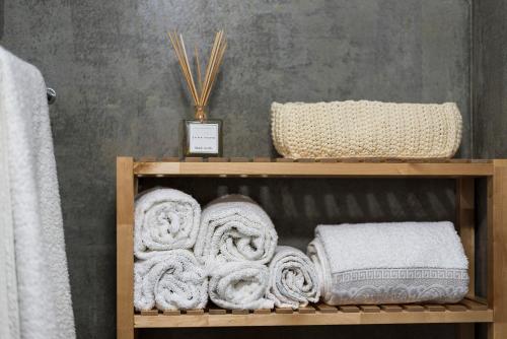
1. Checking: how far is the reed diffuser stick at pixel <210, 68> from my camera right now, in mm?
1691 millimeters.
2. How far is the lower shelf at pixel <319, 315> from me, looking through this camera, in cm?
155.8 centimeters.
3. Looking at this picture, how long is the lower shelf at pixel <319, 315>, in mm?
592 millimeters.
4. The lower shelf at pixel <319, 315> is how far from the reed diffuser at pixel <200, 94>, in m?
0.472 meters.
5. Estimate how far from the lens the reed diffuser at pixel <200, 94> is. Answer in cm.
174.5 centimeters.
